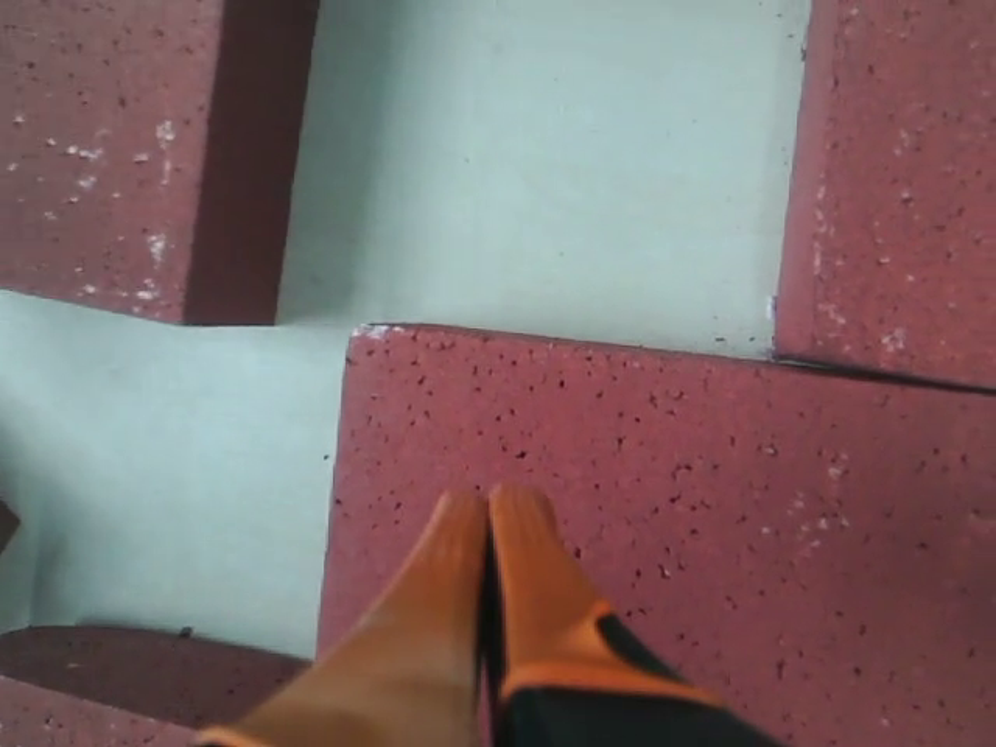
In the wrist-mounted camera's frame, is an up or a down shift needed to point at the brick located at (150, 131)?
Shift up.

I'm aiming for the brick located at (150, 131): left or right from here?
It's left for the brick located at (150, 131).

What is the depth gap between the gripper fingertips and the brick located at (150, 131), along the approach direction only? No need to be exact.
It's 13cm.

